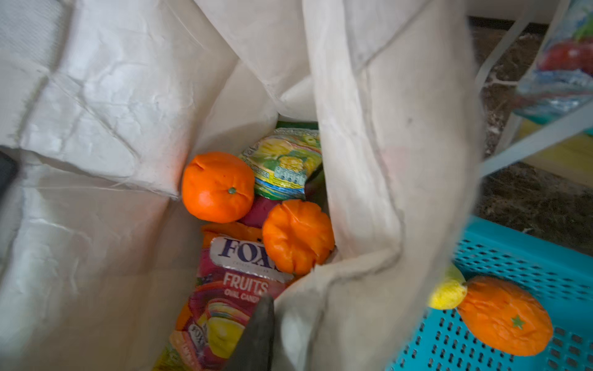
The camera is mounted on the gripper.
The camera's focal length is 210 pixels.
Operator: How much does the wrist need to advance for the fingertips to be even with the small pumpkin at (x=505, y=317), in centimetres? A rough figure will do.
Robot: 6 cm
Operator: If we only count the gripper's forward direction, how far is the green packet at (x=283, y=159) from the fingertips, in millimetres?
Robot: 163 mm
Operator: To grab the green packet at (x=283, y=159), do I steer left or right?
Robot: Left
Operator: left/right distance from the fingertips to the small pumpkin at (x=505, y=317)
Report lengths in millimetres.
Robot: 204 mm to the right
